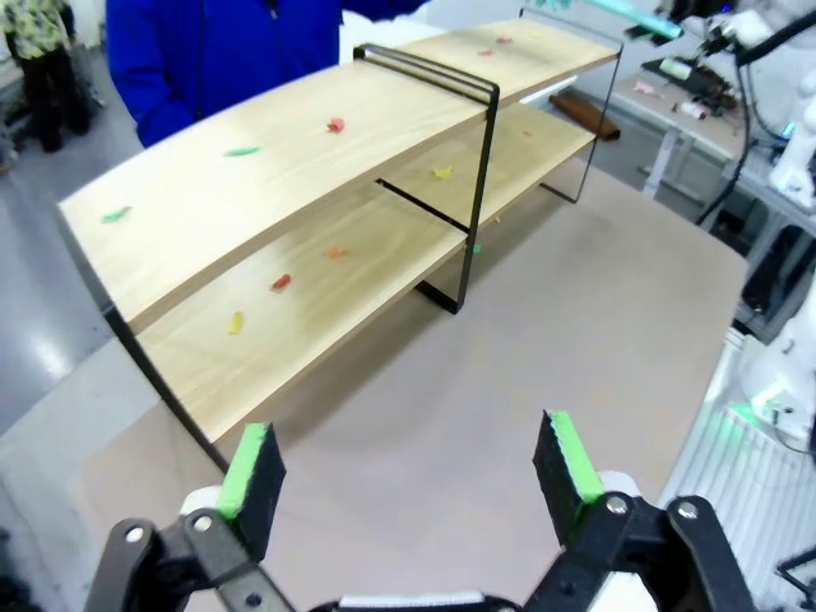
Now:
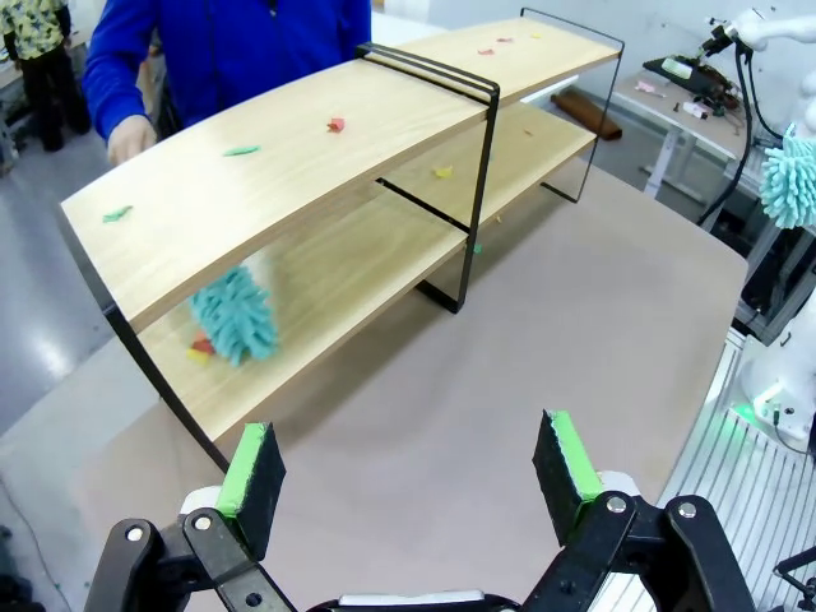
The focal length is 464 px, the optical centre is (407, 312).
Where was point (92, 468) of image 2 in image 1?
[91, 469]
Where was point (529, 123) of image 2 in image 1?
[528, 123]
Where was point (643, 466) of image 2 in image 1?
[643, 466]
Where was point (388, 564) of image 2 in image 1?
[388, 564]
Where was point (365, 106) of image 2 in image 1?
[364, 106]
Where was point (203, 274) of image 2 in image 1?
[203, 275]
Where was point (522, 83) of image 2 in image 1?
[521, 84]
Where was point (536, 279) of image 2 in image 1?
[535, 280]
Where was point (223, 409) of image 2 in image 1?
[224, 410]
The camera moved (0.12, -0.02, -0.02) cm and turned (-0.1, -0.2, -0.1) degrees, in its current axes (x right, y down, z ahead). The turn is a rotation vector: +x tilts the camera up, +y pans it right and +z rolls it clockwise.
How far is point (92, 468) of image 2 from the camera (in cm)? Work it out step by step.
Match in image 1: (91, 469)
Lens distortion: too large to triangulate
Depth ≈ 51.1 cm
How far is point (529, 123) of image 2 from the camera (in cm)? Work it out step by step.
Match in image 1: (528, 123)
Lens distortion: too large to triangulate
Depth ≈ 78.9 cm
